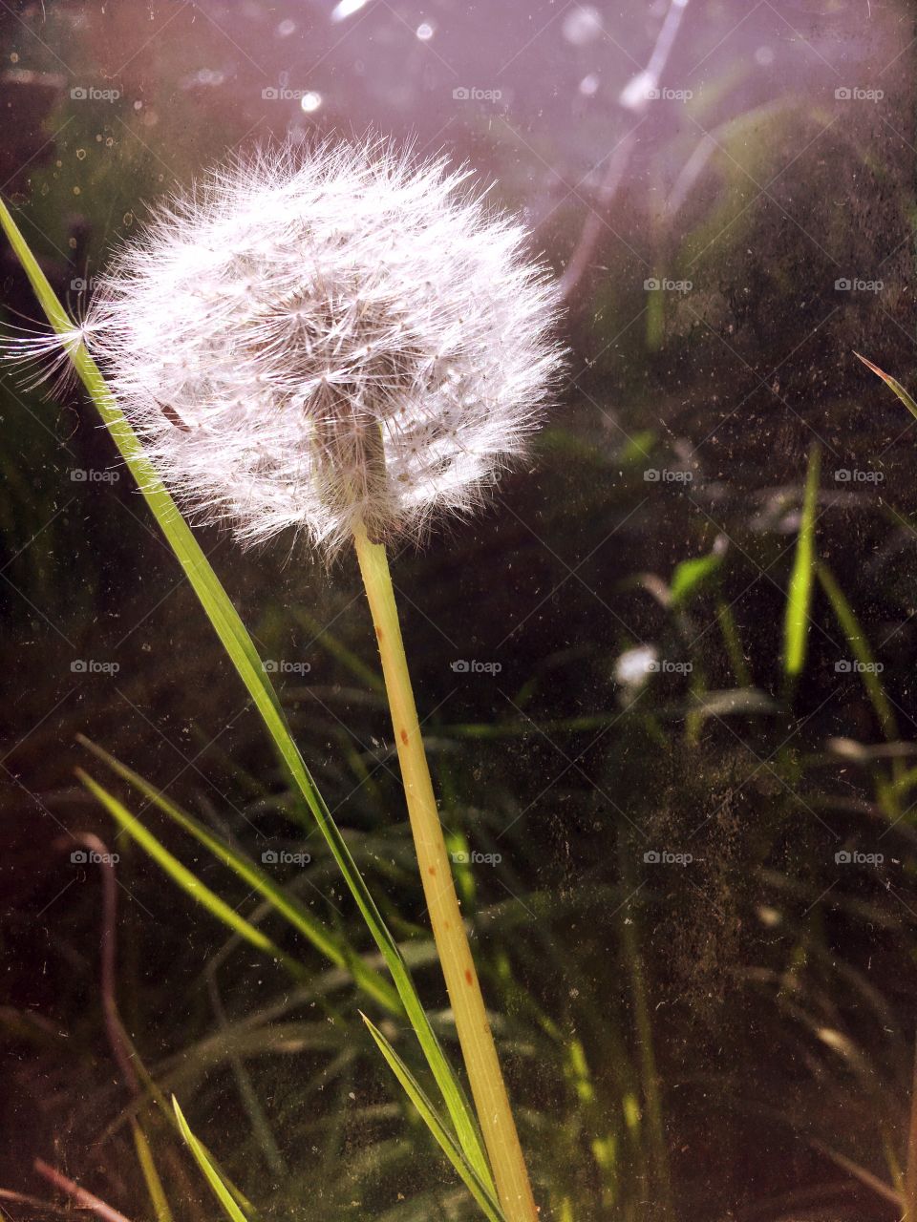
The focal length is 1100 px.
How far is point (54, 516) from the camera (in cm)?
13.0
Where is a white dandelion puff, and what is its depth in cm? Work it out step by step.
Position in the image: (328, 344)
Endpoints: (86, 344), (555, 344)
Size in pixels = 555 - 86 = 469 px
True size: about 4.6 cm
Distance = focal length * true size / size in pixels = 1100 * 4.6 / 469 = 10.8 cm
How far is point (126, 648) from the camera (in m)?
0.130
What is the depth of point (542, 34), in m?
0.127
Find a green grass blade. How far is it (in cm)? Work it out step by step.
Position in the image: (261, 886)
Endpoints: (79, 734), (402, 1011)
Size in pixels = sqrt((402 - 79)^2 + (1011 - 734)^2) = 426 px
True size: about 5.0 cm
Distance = focal length * true size / size in pixels = 1100 * 5.0 / 426 = 12.9 cm
